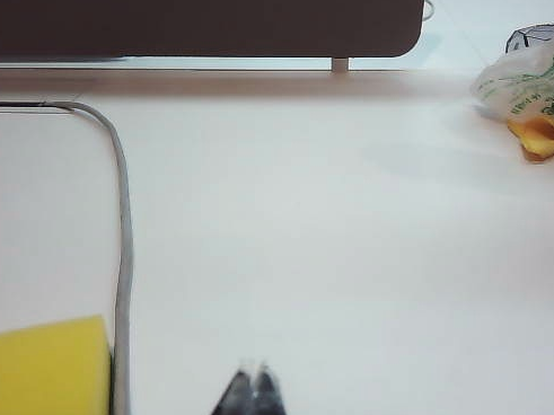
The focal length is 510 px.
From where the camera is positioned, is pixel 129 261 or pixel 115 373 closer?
pixel 115 373

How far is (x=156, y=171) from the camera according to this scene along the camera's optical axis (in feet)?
1.54

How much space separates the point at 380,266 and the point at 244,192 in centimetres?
14.2

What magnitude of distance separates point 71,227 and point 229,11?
0.36 metres

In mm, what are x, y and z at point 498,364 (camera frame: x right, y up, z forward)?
(118, -84, 275)

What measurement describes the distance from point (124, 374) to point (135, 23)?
508 mm

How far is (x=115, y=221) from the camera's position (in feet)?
1.33

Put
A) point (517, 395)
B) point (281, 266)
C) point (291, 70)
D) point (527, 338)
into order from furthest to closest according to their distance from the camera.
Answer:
point (291, 70), point (281, 266), point (527, 338), point (517, 395)

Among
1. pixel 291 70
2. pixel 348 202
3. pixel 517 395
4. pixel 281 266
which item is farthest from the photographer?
pixel 291 70

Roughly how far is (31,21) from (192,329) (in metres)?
0.56

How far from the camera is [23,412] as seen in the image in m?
0.23

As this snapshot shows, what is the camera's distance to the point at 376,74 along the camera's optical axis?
2.191 feet

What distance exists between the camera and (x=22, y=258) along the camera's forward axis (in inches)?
14.68

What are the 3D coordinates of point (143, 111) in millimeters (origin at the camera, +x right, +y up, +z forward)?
(-153, 111, 594)

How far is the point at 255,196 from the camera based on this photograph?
0.43 metres

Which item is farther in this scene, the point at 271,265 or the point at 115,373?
the point at 271,265

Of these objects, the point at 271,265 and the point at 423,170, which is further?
the point at 423,170

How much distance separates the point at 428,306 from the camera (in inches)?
12.35

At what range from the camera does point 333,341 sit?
295 mm

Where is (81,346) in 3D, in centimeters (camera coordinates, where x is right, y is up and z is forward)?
(-9.5, -6.8, 26.0)

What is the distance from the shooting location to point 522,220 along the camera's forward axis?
1.252 ft

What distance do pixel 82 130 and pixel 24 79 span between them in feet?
0.73

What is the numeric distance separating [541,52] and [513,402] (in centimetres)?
33.5
